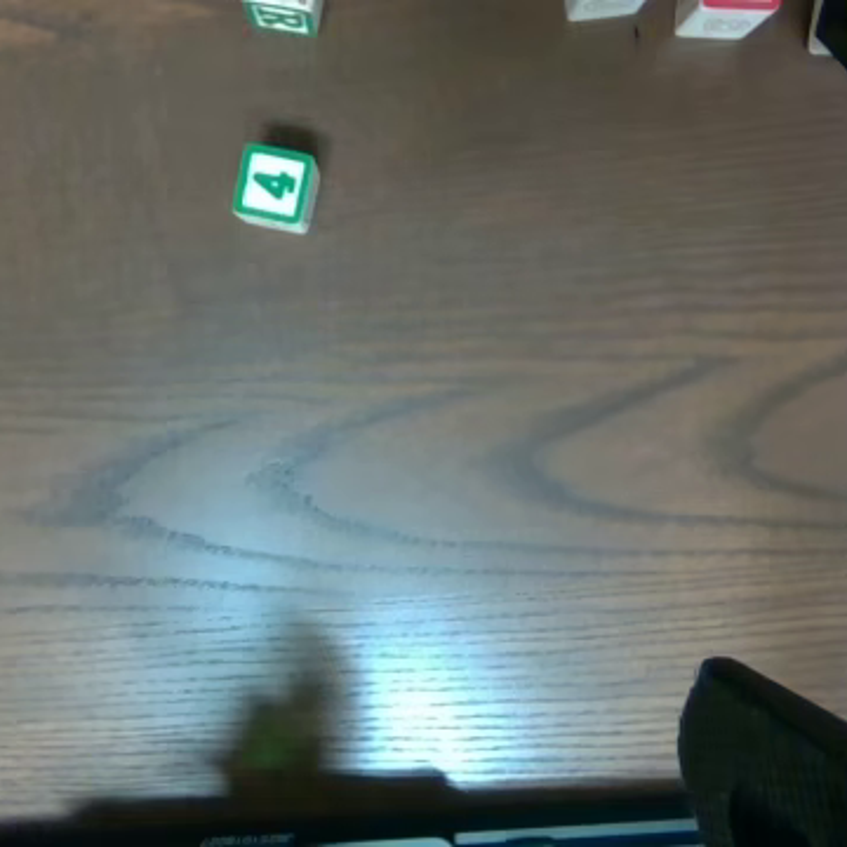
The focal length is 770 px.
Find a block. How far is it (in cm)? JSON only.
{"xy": [278, 172], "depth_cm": 31.6}
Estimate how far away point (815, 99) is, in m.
0.324
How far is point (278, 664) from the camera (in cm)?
37.5
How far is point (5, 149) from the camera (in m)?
0.356
